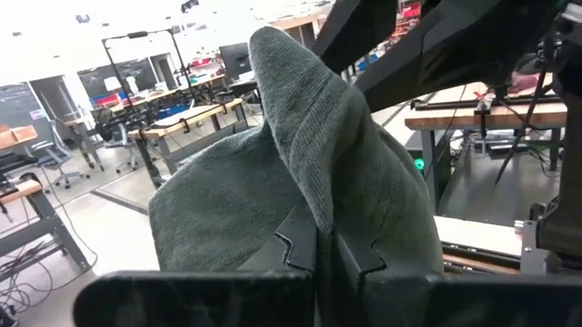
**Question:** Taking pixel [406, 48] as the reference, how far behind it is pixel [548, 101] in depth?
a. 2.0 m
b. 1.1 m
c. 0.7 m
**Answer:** b

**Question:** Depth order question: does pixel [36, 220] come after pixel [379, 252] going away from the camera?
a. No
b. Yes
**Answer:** b

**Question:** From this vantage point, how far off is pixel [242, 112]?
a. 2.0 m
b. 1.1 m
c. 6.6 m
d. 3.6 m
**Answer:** d

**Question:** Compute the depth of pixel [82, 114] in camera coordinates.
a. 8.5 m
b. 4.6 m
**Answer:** b

